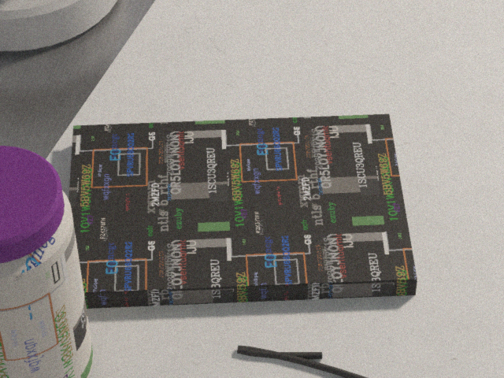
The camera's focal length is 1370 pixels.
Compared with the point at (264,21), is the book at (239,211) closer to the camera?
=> yes
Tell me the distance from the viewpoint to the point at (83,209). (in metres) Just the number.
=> 0.793
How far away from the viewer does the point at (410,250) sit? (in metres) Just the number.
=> 0.770
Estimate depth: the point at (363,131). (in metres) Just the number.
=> 0.836
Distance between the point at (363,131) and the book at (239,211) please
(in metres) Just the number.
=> 0.100
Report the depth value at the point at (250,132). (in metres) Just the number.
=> 0.836
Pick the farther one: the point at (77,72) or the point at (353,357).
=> point at (77,72)
